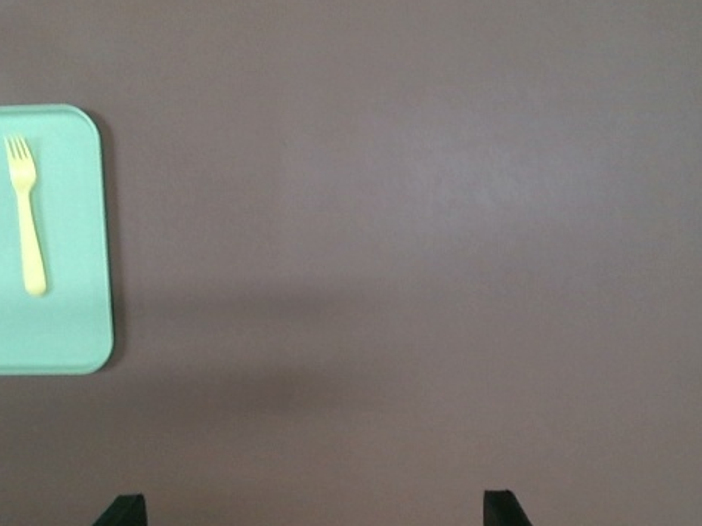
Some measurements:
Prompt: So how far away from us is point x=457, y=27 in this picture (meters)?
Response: 0.545

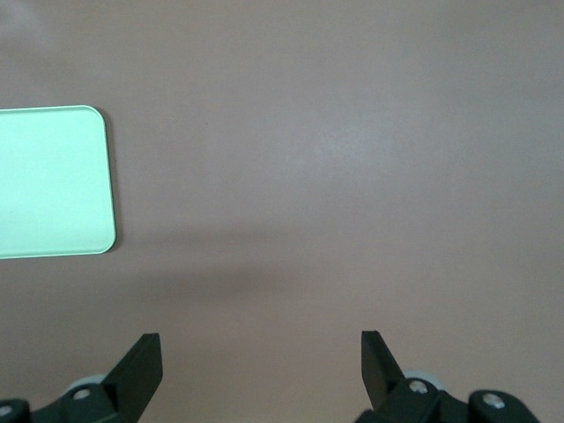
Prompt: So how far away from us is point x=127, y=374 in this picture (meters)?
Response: 0.117

